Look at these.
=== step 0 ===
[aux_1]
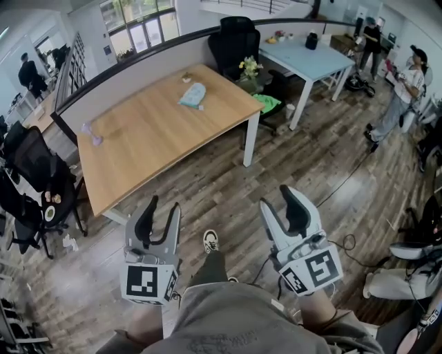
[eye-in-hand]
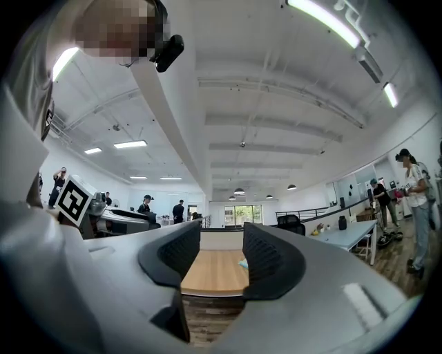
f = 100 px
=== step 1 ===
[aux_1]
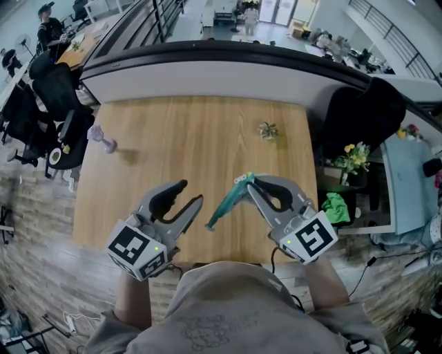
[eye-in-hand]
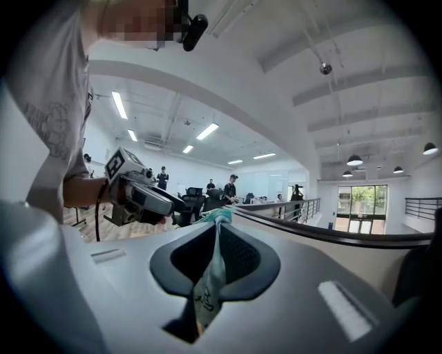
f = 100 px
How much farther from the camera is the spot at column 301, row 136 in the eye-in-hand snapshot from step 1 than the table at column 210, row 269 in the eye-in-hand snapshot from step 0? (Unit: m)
2.04 m.
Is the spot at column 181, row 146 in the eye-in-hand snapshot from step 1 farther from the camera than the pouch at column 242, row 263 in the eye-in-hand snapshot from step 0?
Yep.
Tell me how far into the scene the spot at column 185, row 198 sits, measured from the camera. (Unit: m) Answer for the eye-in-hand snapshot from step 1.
1.82 m.
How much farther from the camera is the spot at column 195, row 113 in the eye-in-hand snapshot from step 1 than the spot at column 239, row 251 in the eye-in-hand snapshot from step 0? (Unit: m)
2.25 m.
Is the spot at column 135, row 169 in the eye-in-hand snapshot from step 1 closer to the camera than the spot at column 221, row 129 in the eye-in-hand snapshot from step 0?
Yep.
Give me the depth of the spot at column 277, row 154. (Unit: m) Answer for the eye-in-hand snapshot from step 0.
4.46 m.
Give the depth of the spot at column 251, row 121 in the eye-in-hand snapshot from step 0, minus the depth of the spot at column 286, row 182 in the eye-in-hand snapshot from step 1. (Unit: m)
-1.78 m.
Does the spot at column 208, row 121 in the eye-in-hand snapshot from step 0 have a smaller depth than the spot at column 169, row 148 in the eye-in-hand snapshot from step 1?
Yep.
